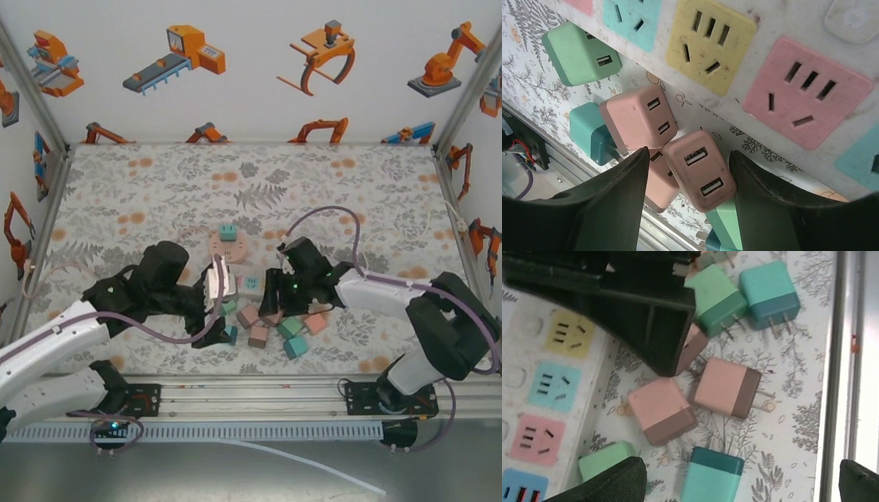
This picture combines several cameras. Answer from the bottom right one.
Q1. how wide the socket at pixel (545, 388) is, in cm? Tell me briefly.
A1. To grasp the socket at pixel (545, 388), the gripper must open about 3.2 centimeters.

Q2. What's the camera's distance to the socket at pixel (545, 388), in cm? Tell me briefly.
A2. From where the picture was taken, the socket at pixel (545, 388) is about 26.7 centimeters away.

